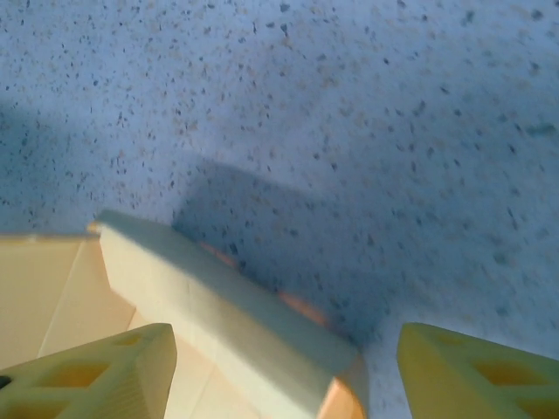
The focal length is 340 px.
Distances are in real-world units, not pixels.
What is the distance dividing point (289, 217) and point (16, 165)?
0.178 meters

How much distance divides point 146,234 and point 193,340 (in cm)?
4.2

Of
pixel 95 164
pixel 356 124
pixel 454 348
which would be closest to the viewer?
pixel 454 348

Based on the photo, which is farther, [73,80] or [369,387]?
[73,80]

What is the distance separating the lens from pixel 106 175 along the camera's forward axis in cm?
17.8

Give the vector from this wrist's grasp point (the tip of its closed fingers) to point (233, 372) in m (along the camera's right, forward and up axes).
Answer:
(-0.017, 0.017, -0.017)

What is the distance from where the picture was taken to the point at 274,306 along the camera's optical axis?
0.127 metres

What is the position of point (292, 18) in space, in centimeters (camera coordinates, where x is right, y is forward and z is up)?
(0.5, 14.4, 8.2)

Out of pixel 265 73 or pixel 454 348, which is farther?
pixel 265 73

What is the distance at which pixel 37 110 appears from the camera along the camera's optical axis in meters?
0.199

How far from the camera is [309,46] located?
0.141 m

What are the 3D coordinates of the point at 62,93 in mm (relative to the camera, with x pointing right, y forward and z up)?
(-124, 192, 68)

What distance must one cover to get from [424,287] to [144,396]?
0.095m

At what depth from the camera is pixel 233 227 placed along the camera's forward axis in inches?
5.91

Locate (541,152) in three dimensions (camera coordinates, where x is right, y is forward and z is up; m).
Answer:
(0.085, 0.111, 0.020)

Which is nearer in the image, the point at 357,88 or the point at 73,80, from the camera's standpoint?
the point at 357,88

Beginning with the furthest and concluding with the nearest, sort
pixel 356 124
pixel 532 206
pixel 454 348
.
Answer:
pixel 356 124 > pixel 532 206 > pixel 454 348

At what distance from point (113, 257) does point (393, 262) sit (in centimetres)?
10.3

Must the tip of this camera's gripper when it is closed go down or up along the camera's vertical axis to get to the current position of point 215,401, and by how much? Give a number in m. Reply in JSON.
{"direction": "down", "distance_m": 0.048}

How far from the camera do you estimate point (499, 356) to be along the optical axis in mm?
70

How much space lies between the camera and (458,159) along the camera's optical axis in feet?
0.392

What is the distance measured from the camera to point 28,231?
0.650ft

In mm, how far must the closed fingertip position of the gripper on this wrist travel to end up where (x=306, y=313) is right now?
45

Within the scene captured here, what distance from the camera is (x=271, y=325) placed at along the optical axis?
0.107m

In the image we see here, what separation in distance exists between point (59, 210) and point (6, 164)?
0.183 feet

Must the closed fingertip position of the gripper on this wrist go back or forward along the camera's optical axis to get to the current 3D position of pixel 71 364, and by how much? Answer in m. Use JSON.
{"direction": "back", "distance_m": 0.022}

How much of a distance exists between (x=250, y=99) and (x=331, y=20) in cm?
4.6
